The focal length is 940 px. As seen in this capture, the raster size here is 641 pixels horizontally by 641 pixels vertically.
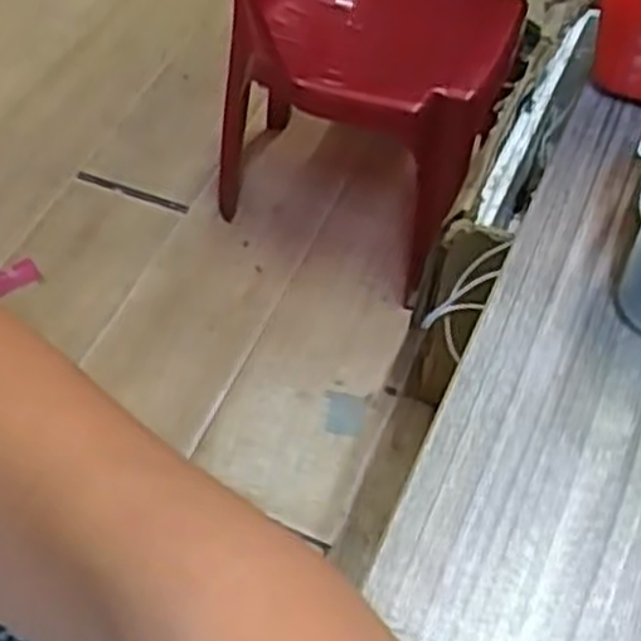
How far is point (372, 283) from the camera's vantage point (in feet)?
4.13

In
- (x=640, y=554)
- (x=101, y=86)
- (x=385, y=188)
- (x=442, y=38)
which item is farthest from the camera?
(x=101, y=86)

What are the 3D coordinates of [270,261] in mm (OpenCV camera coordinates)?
(-68, -80, 1262)

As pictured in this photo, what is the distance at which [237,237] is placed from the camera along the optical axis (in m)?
1.31

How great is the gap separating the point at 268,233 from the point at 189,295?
0.451 ft

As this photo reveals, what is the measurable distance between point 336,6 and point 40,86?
0.57m

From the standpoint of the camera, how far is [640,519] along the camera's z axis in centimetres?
26.3

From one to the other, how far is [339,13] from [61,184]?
44.9 cm

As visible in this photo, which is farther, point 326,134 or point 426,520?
point 326,134

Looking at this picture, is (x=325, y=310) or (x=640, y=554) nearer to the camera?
(x=640, y=554)

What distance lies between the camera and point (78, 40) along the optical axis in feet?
5.09

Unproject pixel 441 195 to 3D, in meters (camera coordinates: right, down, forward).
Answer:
(0.155, -0.162, 1.238)

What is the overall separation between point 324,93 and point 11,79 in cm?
68.9

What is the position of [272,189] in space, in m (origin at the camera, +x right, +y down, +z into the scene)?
(-0.071, -0.192, 1.372)

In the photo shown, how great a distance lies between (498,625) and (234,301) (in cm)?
103.2

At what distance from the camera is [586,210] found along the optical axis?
1.081 feet

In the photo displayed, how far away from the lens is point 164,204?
1.33 metres

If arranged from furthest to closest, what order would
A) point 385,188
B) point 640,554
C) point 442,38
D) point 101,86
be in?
1. point 101,86
2. point 385,188
3. point 442,38
4. point 640,554

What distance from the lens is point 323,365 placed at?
3.980ft

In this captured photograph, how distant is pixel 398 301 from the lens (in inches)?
48.93

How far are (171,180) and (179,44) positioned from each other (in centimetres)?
38.0

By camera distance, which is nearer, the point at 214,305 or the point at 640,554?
the point at 640,554

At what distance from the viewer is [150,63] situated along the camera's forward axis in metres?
1.55
